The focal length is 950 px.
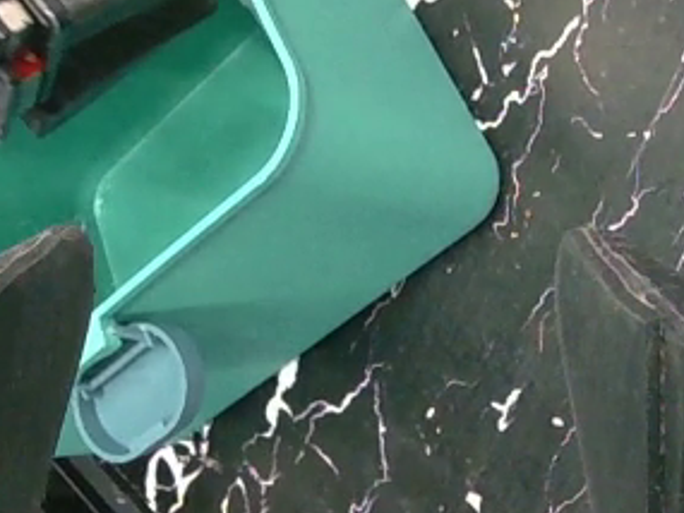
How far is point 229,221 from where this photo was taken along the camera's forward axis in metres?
0.259

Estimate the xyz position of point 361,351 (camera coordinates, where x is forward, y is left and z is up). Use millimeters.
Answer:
(376, -8, -36)

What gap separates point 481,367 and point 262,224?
0.115 m

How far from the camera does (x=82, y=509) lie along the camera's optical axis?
0.459m

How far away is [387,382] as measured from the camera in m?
0.367

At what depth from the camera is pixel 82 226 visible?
0.469 metres

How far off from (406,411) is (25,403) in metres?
0.249

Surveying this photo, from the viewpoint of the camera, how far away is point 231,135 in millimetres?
429

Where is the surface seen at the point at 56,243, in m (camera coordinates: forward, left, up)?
(0.136, 0.041, 0.002)

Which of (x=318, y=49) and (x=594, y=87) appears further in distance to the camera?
(x=594, y=87)

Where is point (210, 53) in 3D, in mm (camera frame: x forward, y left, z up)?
(429, 61, 93)

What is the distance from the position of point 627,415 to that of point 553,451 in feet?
0.715

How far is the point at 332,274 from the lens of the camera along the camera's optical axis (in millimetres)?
313

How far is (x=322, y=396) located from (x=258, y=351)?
47mm

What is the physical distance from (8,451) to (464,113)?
9.89 inches

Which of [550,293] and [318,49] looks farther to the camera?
[550,293]

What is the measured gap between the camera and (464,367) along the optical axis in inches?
13.66

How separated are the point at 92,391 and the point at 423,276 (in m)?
0.130

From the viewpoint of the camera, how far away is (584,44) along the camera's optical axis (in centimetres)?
32.8

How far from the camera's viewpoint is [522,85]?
0.342 metres
